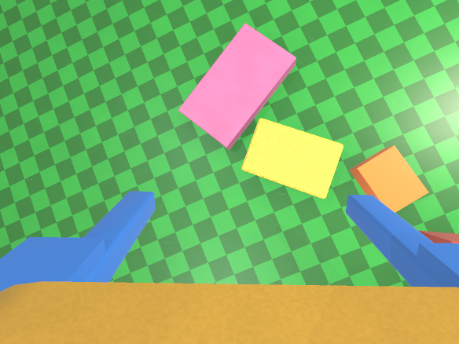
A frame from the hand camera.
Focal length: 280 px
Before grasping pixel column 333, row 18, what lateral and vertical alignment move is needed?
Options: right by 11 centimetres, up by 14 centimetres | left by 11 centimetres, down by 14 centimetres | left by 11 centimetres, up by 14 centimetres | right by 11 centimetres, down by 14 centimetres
right by 11 centimetres, up by 14 centimetres
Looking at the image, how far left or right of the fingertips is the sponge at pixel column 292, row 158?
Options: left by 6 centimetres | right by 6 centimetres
right by 6 centimetres
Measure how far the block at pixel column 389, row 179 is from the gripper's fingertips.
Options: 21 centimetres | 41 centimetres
21 centimetres
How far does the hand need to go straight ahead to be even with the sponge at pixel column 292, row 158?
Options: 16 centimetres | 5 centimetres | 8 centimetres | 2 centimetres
16 centimetres
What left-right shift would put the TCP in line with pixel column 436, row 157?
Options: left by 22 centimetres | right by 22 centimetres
right by 22 centimetres
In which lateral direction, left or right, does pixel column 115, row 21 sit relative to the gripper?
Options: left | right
left
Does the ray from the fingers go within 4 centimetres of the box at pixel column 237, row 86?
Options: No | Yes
No
